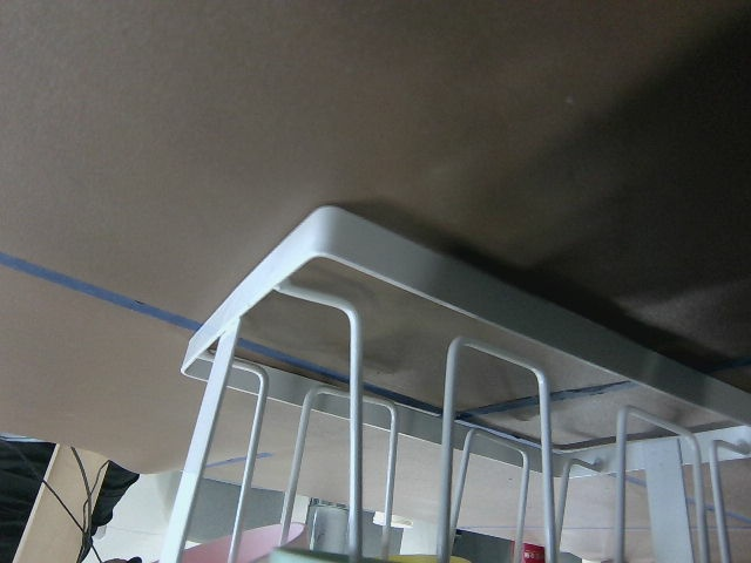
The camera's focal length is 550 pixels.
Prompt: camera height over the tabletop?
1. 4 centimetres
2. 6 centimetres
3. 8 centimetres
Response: 3

